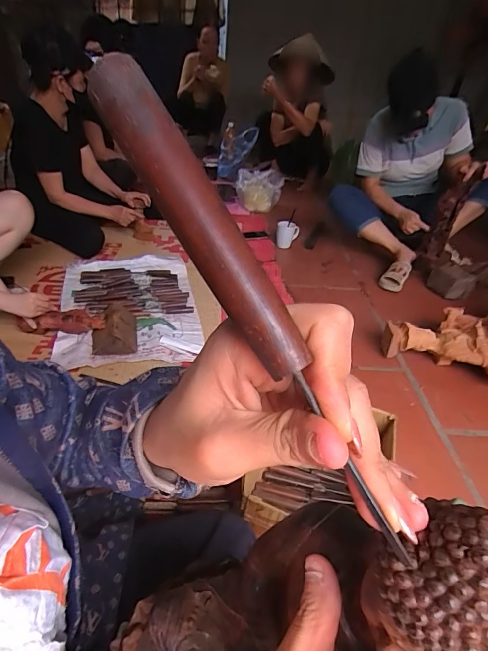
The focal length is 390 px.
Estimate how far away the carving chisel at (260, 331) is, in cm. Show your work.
Opposite edges: (99, 59), (412, 565)
Physical size: about 18.8 cm
Size in pixels = sqrt((412 - 99)^2 + (565 - 59)^2) = 595 px
Distance from the camera = focal length * physical size / size in pixels = 390 * 18.8 / 595 = 12.3 cm
